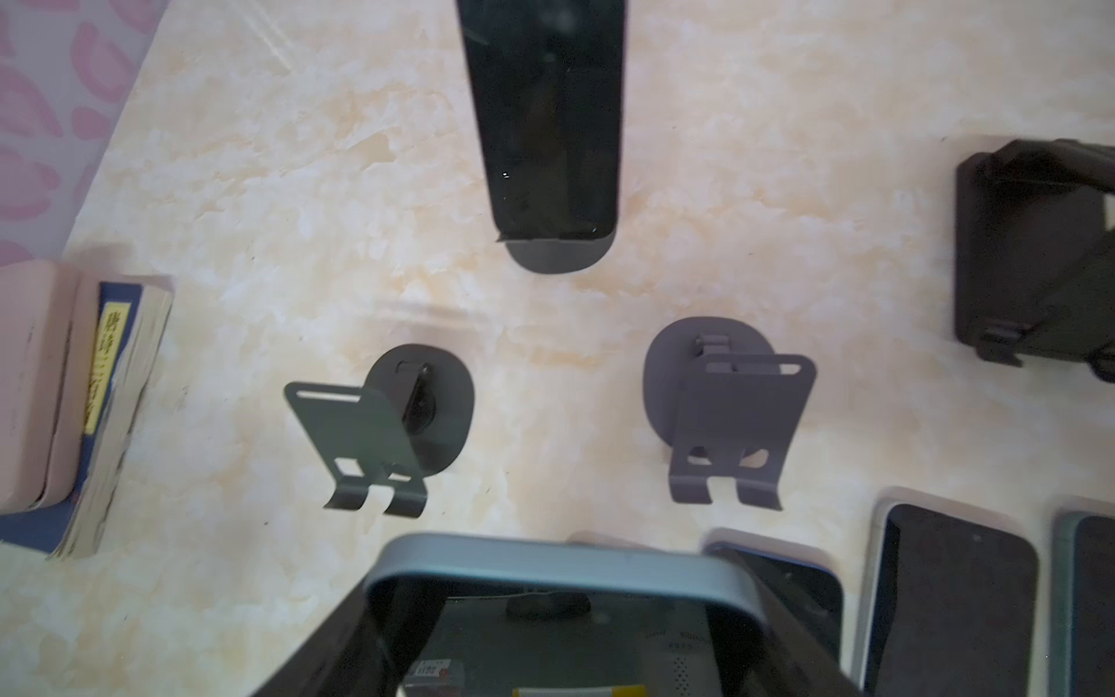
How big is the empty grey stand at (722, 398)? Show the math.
Actual span ≈ 10.8 cm
Endpoints: (695, 503), (742, 323)
Span in pixels = √((742 - 695)² + (503 - 323)²) = 186 px
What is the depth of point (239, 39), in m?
0.35
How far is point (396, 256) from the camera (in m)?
0.29
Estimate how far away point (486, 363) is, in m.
0.27
